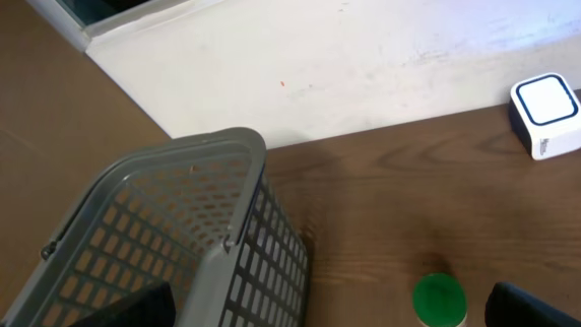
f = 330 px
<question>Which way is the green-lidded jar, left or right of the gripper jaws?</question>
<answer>Right.</answer>
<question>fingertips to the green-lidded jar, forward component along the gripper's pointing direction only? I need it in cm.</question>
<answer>24.0 cm.</answer>
